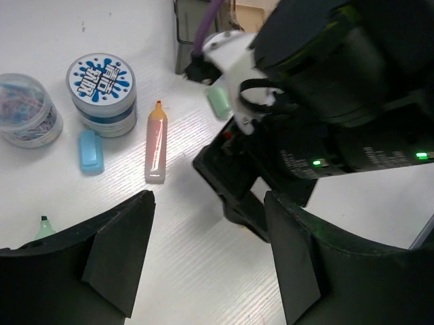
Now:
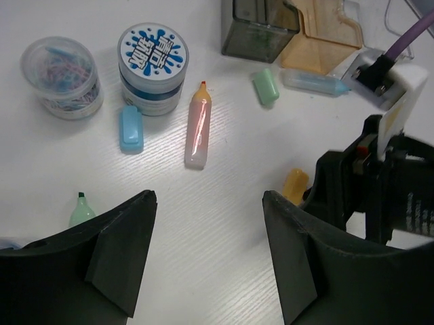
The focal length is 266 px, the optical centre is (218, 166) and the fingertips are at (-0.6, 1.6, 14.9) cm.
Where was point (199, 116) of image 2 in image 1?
[155, 134]
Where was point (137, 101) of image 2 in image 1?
[93, 126]
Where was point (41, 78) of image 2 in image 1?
out of view
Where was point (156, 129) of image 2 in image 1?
[116, 149]
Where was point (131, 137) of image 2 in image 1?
[90, 160]
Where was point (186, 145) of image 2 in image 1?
[145, 161]
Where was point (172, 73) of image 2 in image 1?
[120, 97]
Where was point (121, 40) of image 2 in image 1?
[69, 71]
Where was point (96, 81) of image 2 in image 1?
[51, 110]
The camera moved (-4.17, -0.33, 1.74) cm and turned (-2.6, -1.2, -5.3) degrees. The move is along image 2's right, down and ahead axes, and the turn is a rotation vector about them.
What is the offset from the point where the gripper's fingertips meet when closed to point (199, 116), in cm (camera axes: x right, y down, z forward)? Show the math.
In image 1: (155, 134)
Lens distortion: small
Corrected for the turn = (155, 134) rotated by (2.6, 1.2, 5.3) degrees = (164, 116)
Shift in x = 164 - 199 = -35 px
Pixels from centre = 164 - 218 = -54 px
Depth = (focal length * move right - pixels from centre * move ahead) / shift = (266 * (-4.17) - (-54) * 1.74) / (-35) = (-1109.22 - (-93.96)) / (-35) = -1015.26 / (-35) = 29.0 cm
Right of the camera = (x - centre x) * depth / focal length = (199 - 218) * 29.0 / 266 = -2.1 cm
Down from the camera = (y - centre y) * depth / focal length = (116 - 166) * 29.0 / 266 = -5.5 cm
From the fingertips = (right, down, depth) - fingertips = (-2.1, -5.5, 29.0) - (-0.6, 1.6, 14.9) = (-1.5, -7.1, 14.1) cm
Would closing now pinch that exact spot? no
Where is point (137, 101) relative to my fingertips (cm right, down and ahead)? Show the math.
In image 1: (93, 126)
Lens distortion: small
Corrected for the turn = (93, 126) rotated by (2.6, 1.2, 5.3) degrees = (103, 103)
Shift in x = 103 - 137 = -34 px
Pixels from centre = 103 - 218 = -115 px
Depth = (focal length * move right - pixels from centre * move ahead) / shift = (266 * (-4.17) - (-115) * 1.74) / (-34) = (-1109.22 - (-200.1)) / (-34) = -909.12 / (-34) = 26.7 cm
Right of the camera = (x - centre x) * depth / focal length = (137 - 218) * 26.7 / 266 = -8.1 cm
Down from the camera = (y - centre y) * depth / focal length = (101 - 166) * 26.7 / 266 = -6.5 cm
From the fingertips = (right, down, depth) - fingertips = (-8.1, -6.5, 26.7) - (-0.6, 1.6, 14.9) = (-7.5, -8.1, 11.8) cm
Would closing now pinch that exact spot? no
